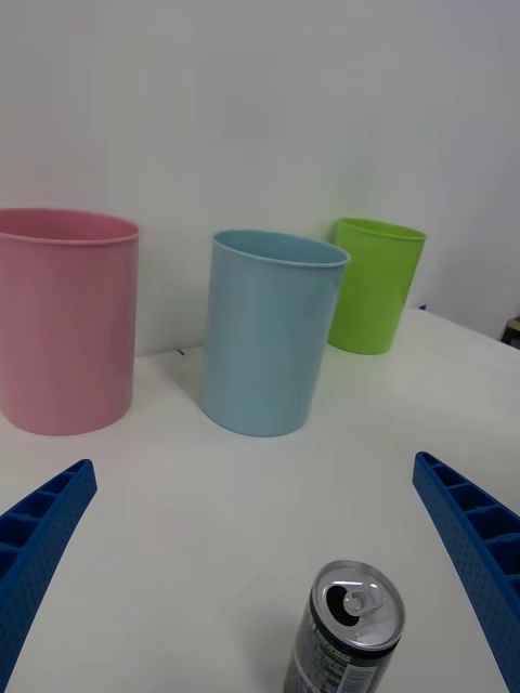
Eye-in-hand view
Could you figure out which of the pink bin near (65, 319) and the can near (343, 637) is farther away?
the pink bin
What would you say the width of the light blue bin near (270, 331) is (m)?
0.14 meters
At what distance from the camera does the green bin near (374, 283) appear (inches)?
29 inches
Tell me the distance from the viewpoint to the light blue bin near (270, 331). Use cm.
47 centimeters
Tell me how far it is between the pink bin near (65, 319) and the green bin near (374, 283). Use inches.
20 inches
